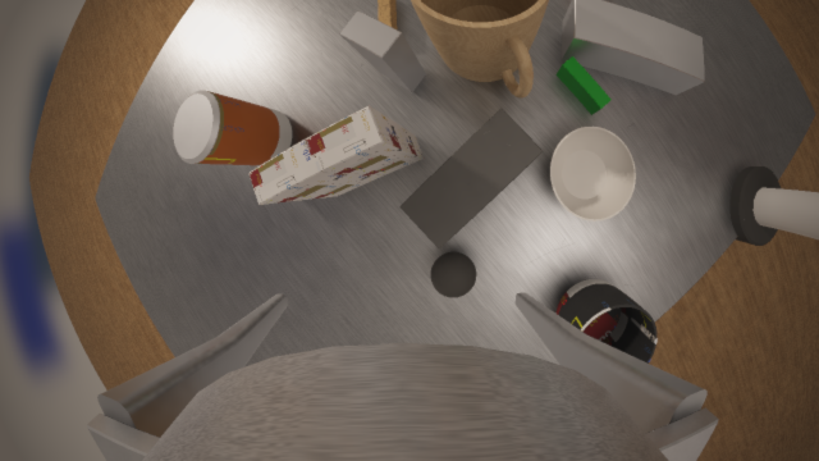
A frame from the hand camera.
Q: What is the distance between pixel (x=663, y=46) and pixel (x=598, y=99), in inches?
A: 3.3 in
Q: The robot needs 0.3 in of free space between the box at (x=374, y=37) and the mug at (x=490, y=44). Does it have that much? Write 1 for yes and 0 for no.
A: 1
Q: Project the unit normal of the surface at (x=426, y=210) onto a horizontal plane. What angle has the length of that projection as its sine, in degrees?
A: 0 degrees
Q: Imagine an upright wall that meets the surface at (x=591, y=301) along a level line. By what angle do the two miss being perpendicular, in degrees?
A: 89 degrees
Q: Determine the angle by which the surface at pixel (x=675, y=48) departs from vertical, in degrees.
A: 90 degrees
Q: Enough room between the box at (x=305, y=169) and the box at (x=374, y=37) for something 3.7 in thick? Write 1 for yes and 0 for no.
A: 0
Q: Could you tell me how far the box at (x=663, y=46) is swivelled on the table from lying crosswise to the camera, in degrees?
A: 9 degrees
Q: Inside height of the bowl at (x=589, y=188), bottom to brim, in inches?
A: 1.2 in
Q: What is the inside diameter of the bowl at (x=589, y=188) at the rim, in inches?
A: 3.1 in
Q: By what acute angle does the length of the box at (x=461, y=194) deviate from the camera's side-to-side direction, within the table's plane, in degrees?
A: 44 degrees
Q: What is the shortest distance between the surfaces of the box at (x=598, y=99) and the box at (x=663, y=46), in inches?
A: 0.2 in
